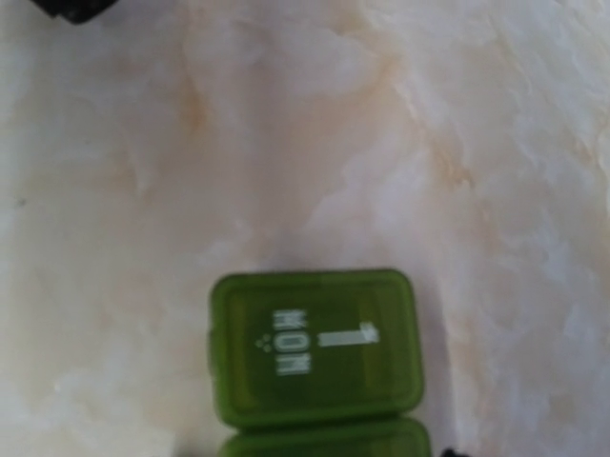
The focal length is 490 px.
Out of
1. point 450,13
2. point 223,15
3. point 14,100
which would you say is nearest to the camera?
point 14,100

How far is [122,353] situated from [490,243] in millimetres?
100

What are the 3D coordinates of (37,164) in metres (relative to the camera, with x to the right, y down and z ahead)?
(-0.064, -0.016, 0.110)

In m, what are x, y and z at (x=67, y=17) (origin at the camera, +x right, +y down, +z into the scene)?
(-0.059, -0.054, 0.111)

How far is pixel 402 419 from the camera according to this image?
0.287ft

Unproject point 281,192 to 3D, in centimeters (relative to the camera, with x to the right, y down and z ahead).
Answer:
(-0.5, -0.9, 12.2)

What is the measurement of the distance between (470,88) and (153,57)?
0.096 meters

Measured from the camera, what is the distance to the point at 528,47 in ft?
0.525

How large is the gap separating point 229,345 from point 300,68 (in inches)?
3.30

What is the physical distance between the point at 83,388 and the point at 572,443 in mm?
128

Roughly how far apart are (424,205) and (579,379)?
68 millimetres

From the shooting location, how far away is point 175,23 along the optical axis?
13.0 centimetres

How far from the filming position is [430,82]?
0.471 feet

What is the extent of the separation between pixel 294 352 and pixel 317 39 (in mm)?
95

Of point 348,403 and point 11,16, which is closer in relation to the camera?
point 348,403

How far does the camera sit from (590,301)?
134 mm

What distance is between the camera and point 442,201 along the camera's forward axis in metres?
0.132

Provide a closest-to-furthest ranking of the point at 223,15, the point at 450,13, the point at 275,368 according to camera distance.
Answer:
the point at 275,368
the point at 223,15
the point at 450,13

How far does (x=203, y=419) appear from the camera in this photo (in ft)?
0.335

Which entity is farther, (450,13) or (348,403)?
(450,13)

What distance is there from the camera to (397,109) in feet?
0.451

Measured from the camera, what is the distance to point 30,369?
9.6 centimetres

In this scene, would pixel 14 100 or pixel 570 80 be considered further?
pixel 570 80
